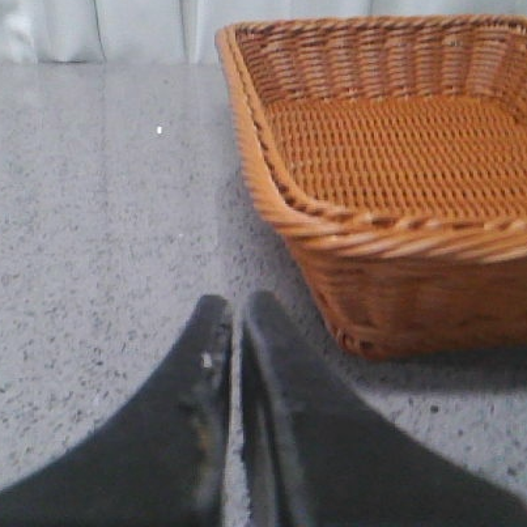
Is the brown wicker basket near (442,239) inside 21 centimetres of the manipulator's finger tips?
yep
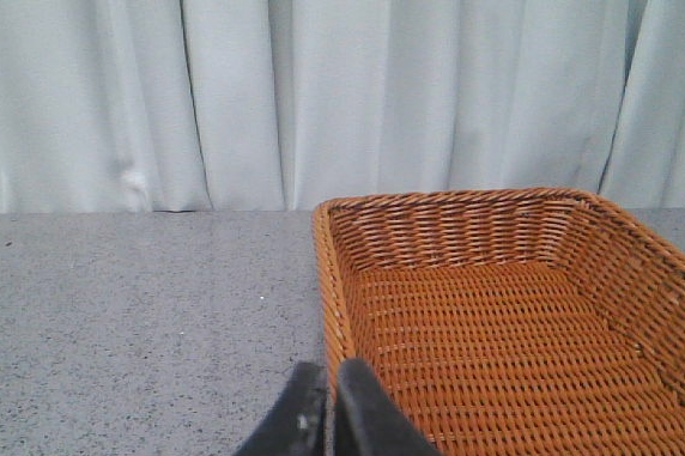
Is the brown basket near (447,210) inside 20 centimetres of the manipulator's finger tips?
nope
